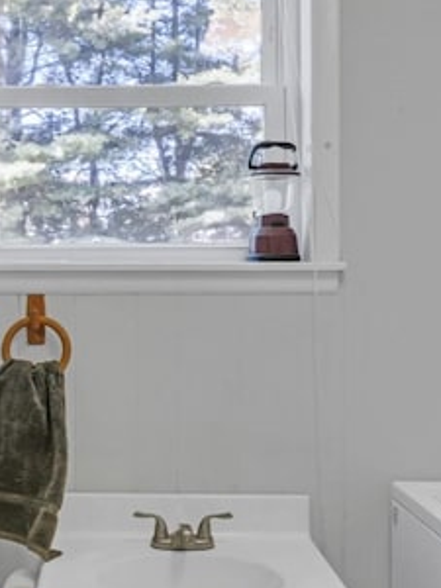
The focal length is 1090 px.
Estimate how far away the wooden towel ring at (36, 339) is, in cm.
245.0
